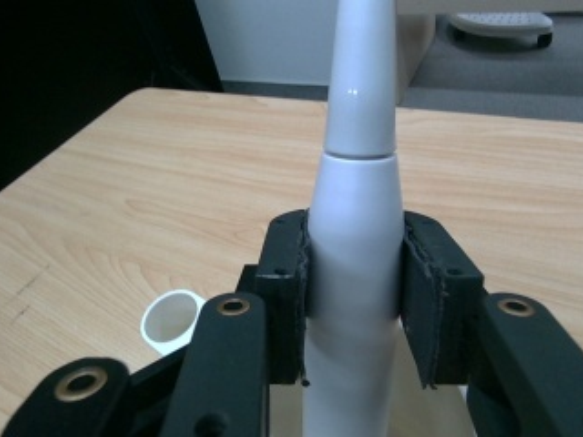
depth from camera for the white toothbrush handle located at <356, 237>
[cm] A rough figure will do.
9
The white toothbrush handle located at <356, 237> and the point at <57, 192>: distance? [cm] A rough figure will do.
40
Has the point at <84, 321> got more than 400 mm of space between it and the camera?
no
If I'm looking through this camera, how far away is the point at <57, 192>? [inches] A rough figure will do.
16
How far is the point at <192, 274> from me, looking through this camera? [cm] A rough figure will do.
29
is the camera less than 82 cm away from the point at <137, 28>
no
